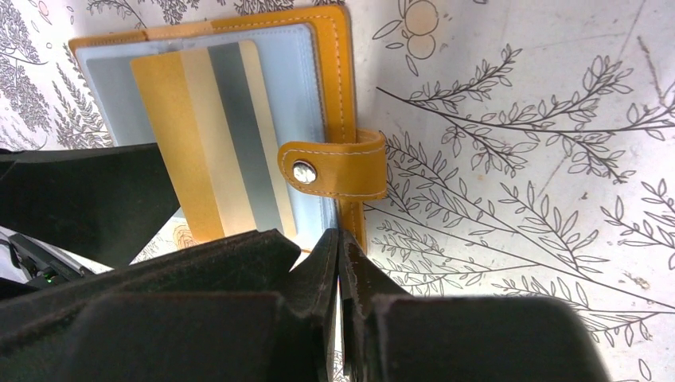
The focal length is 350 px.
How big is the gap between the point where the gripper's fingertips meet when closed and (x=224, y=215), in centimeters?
5.7

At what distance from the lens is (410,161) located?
0.124 metres

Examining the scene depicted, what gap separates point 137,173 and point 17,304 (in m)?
0.094

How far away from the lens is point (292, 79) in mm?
123

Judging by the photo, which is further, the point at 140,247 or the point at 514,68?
the point at 140,247

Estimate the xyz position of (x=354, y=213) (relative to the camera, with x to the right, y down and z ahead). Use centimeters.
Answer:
(0.6, 0.7, 13.9)

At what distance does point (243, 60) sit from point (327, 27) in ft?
0.112

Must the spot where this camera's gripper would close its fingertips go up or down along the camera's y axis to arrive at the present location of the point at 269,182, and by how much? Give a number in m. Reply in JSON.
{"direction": "up", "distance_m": 0.024}

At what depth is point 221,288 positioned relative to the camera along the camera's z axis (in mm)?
83

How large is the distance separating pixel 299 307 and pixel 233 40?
0.330 feet

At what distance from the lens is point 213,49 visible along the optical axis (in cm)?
12.7

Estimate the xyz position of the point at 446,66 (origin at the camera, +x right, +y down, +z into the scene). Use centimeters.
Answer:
(3.2, -3.9, 10.4)

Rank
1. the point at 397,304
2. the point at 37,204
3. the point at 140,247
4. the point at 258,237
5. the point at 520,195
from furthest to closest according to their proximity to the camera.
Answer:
the point at 140,247, the point at 37,204, the point at 520,195, the point at 258,237, the point at 397,304

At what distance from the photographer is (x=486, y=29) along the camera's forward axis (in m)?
0.095

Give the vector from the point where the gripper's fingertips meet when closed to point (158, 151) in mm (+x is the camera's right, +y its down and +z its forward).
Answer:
(-80, -38, 3)

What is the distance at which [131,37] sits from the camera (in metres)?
0.160

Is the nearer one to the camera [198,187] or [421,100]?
[421,100]

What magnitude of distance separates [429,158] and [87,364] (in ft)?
0.354

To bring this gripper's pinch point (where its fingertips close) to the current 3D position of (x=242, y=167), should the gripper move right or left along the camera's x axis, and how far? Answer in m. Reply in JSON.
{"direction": "left", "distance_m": 0.041}

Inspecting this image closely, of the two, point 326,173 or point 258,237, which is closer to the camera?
point 258,237

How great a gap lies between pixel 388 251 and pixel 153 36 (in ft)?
0.463

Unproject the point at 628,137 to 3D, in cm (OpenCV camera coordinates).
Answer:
(7.7, -1.5, 9.1)

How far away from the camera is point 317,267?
9.9cm

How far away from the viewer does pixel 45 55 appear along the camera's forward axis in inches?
8.08

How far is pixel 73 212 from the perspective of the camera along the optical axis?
0.144m

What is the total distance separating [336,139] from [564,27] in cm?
7.5

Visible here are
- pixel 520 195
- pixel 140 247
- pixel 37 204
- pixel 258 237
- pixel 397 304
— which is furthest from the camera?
pixel 140 247
